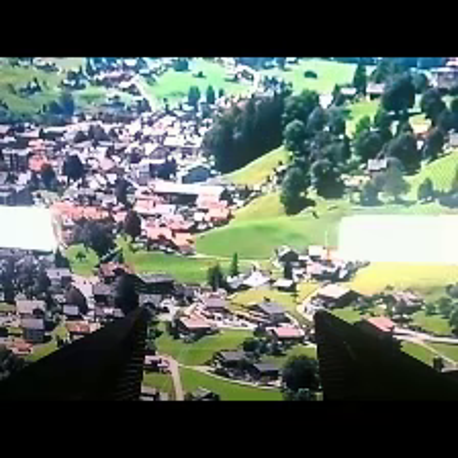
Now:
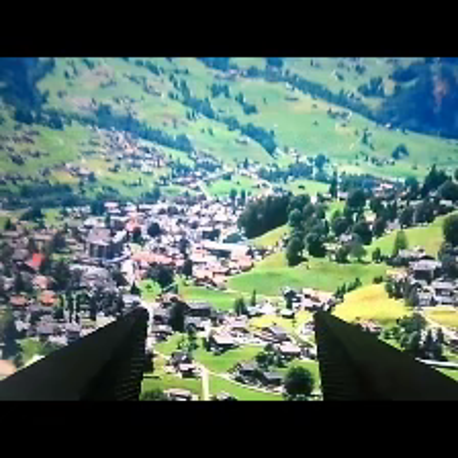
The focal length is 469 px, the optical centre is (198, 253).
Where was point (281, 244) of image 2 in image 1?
[274, 179]
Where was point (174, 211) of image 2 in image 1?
[100, 135]
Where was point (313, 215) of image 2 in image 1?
[325, 129]
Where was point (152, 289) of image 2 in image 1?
[86, 258]
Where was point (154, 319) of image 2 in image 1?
[95, 300]
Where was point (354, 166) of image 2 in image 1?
out of view
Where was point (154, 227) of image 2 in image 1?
[73, 164]
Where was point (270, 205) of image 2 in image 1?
[254, 115]
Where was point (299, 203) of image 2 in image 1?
[301, 109]
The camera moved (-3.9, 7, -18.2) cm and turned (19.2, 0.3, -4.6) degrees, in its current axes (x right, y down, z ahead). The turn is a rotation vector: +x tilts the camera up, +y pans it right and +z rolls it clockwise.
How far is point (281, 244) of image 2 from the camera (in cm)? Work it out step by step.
Match in image 1: (274, 179)
Lens distortion: small
Without the rotation = (274, 179) rotated by (-19.2, -0.3, 4.6) degrees = (271, 344)
Disparity in y = 344 - 244 = 100 px
Pixels from centre = 344 - 253 = 91 px
Depth = (focal length · move down - pixels from centre · move ahead) / disparity = (469 · 7 - 91 · (-18.2)) / 100 = (3283 - (-1656.2)) / 100 = 4939.2 / 100 = 49.4 cm
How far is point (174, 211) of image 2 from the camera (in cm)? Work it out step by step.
Match in image 1: (100, 135)
Lens distortion: small
Without the rotation = (100, 135) rotated by (-19.2, -0.3, 4.6) degrees = (104, 287)
Disparity in y = 287 - 211 = 76 px
Pixels from centre = 287 - 253 = 34 px
Depth = (focal length · move down - pixels from centre · move ahead) / disparity = (469 · 7 - 34 · (-18.2)) / 76 = (3283 - (-618.8)) / 76 = 3901.8 / 76 = 51.3 cm
